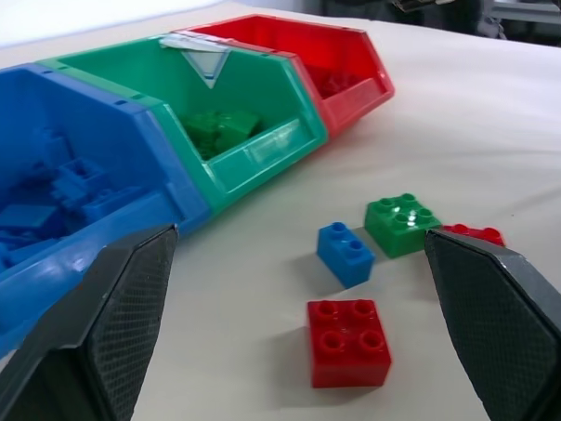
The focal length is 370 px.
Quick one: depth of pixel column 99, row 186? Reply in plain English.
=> Estimated at 22.6 cm.
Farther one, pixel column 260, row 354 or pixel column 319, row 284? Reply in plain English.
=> Pixel column 319, row 284 is further away.
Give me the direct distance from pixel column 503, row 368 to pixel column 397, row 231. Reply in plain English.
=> Around 15.0 cm.
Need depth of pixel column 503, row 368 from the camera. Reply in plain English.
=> I'd say 6.9 cm.
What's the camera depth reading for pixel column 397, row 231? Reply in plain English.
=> The camera is 21.5 cm from pixel column 397, row 231.
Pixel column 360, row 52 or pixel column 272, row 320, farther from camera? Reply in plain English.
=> I think pixel column 360, row 52.
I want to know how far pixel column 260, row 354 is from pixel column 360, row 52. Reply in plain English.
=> Best guess: 30.8 cm.
